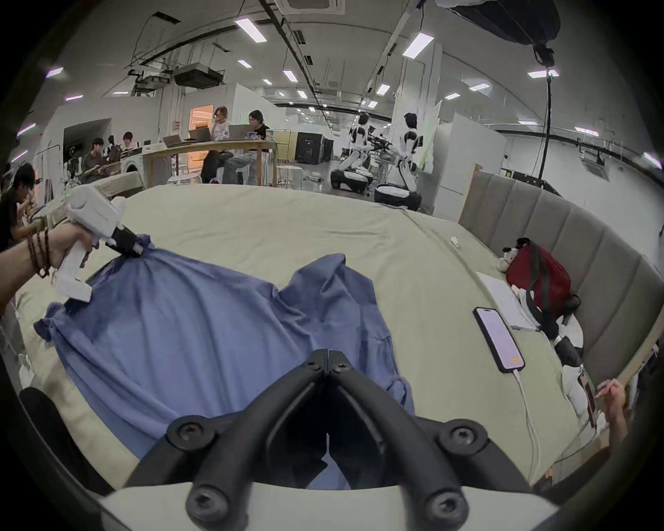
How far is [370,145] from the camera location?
2948 millimetres

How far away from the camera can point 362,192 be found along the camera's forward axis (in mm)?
3494

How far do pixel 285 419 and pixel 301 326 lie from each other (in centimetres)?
19.0

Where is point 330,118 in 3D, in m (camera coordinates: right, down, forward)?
(-0.061, -5.938, 6.478)

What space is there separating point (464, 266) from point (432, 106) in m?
6.07

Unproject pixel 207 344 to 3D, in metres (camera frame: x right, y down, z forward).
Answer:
(-0.154, 0.098, 0.199)

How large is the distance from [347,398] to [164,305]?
308 millimetres

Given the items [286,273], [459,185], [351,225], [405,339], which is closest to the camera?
[405,339]

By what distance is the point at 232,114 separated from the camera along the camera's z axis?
4636 mm

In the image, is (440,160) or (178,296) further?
(440,160)

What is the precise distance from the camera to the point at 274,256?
15.81 inches

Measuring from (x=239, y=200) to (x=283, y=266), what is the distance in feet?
1.68

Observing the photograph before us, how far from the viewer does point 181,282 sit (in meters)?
0.27

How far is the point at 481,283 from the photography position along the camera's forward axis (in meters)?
0.43

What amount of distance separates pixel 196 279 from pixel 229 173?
2.73 m

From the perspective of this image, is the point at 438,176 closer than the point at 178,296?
No

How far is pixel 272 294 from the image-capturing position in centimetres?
27.8

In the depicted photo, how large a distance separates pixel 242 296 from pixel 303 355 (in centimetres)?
12.8

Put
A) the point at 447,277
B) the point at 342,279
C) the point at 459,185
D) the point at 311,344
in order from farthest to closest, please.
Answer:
the point at 459,185 → the point at 447,277 → the point at 342,279 → the point at 311,344

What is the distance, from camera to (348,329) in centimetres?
25.0

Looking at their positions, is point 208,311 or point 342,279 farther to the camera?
point 342,279

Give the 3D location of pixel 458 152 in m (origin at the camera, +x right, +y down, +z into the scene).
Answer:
(1.858, -1.674, 2.198)

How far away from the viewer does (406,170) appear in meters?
2.56
